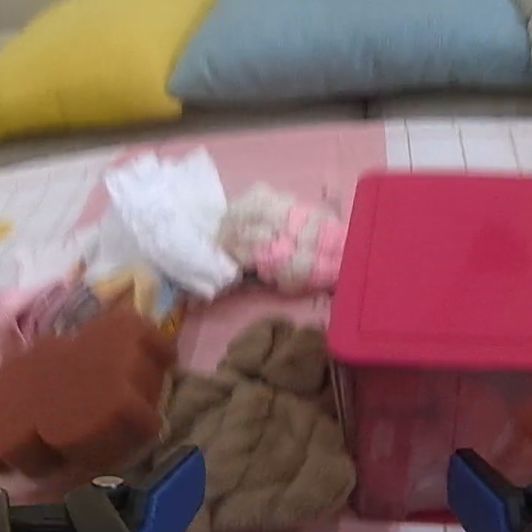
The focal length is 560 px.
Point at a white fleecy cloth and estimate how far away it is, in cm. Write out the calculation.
Position in the image: (172, 204)
Opposite edges: (133, 241), (225, 211)
Size in pixels = √((225 - 133)² + (241 - 211)²) = 97 px
True size ≈ 6.6 cm
Depth = focal length · true size / size in pixels = 560 · 6.6 / 97 = 38.1 cm
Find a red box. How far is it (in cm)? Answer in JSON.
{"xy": [500, 318], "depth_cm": 17.9}
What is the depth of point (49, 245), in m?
0.461
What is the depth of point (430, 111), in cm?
59.3
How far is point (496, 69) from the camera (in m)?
0.554
